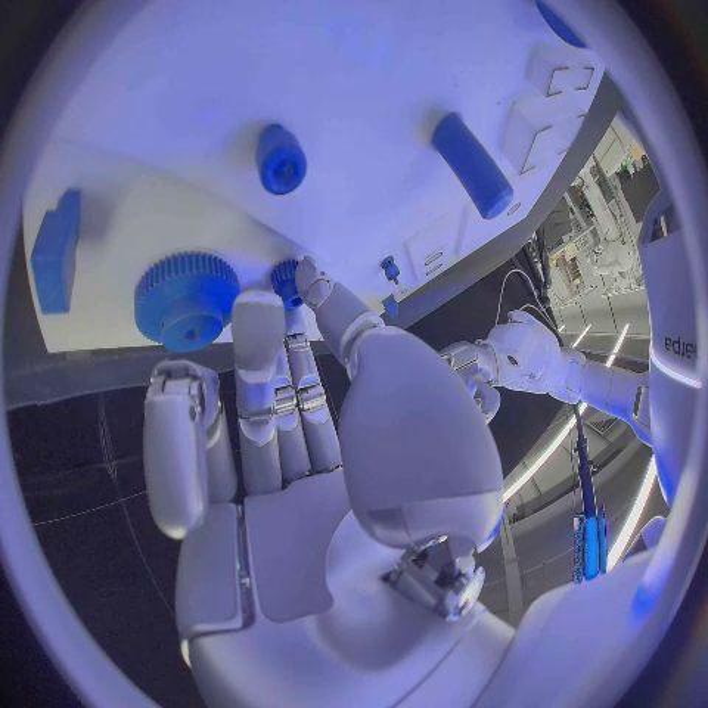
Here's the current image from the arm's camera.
Input: What's the depth of the small blue gear seen at (283, 275) in this frame? Tell me briefly.
Output: 114 millimetres.
Input: Identify the one closer to the camera: the blue cylinder seen at (472, 164) or the larger blue gear seen at (185, 300). Answer in a sentence.
Output: It's the blue cylinder.
Input: Please determine how far apart the larger blue gear seen at (185, 300) and the short blue peg seen at (282, 155) are. Tell me briefly.
Output: Roughly 74 millimetres.
Input: At what distance from the camera does the surface at (353, 282) appear? Tell me briefly.
Output: 188 millimetres from the camera.
Input: What is the Euclidean distance between the surface at (260, 216) and the blue cylinder seen at (472, 164)? Tell me briefly.
Output: Roughly 86 millimetres in a straight line.
Input: Order the surface at (394, 167) and the short blue peg seen at (282, 155) by distance to the camera: which is closest? Answer in a sentence.
Output: The short blue peg seen at (282, 155) is nearer.
Input: Hey, which is nearer the camera, the surface at (260, 216) or the surface at (381, 214)? Answer in a sentence.
Output: That's the surface at (260, 216).
